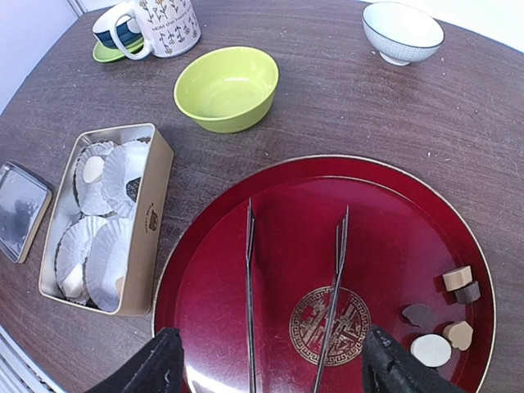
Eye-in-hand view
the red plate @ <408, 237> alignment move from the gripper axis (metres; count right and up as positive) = +0.13, -0.04
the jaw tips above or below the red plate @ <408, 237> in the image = below
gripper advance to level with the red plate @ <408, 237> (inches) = 5
